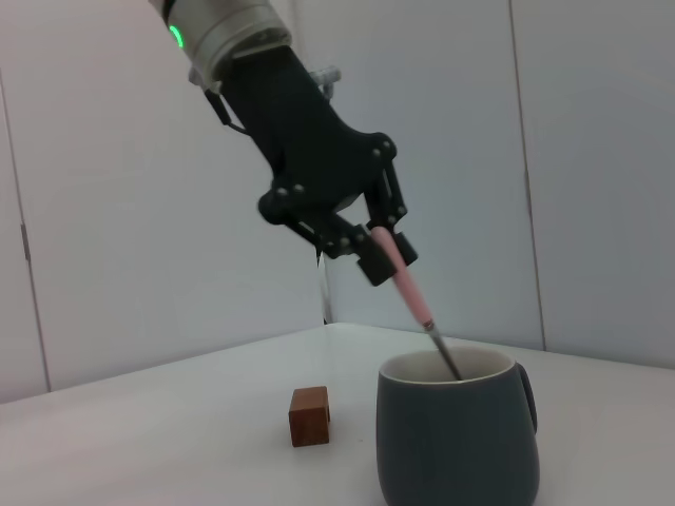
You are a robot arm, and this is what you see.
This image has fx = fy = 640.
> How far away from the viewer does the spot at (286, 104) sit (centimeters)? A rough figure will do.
35
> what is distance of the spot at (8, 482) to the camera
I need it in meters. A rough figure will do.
0.49
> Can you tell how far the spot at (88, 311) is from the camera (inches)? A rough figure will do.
32
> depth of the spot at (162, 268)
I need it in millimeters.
872
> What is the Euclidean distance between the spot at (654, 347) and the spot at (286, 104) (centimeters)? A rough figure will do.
45
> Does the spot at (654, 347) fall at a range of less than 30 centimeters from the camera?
No.
